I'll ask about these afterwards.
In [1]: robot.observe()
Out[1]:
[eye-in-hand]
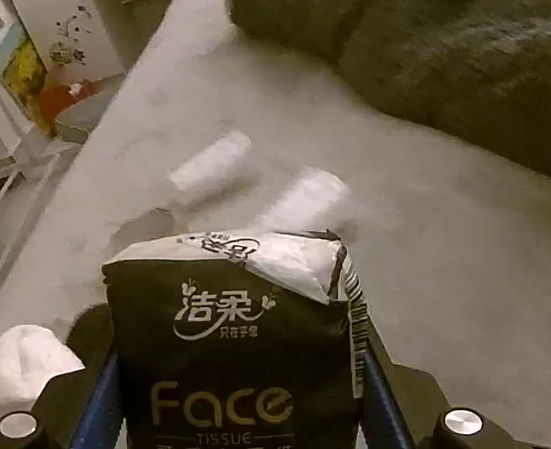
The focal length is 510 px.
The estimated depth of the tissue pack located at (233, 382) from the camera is 10.2 centimeters.
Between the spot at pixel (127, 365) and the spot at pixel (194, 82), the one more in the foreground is the spot at pixel (127, 365).
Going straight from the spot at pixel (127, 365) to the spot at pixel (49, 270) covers 25.5 centimeters.
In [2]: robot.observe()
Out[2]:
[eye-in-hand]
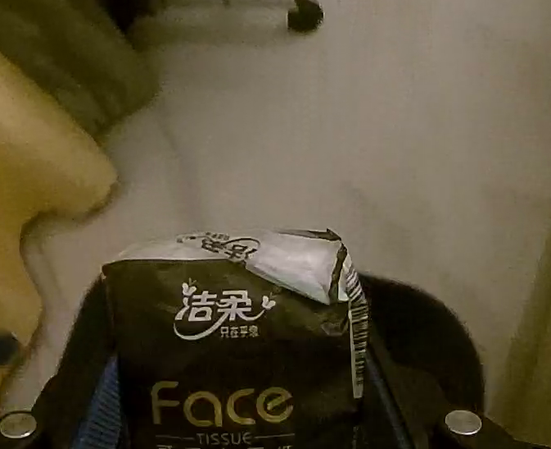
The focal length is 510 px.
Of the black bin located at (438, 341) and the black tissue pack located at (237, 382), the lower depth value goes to the black tissue pack.
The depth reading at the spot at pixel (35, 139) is 52.3 centimeters.
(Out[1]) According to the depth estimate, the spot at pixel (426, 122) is 31.2 centimeters from the camera.
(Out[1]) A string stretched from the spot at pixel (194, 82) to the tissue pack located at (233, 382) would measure 43.7 centimeters.
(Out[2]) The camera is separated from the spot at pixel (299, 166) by 58.4 centimeters.
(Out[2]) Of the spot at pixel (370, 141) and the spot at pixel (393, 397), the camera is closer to the spot at pixel (393, 397).
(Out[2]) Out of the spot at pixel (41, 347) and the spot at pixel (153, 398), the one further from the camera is the spot at pixel (41, 347).
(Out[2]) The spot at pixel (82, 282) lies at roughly 63.1 centimeters from the camera.
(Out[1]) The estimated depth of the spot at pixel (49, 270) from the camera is 32.4 centimeters.
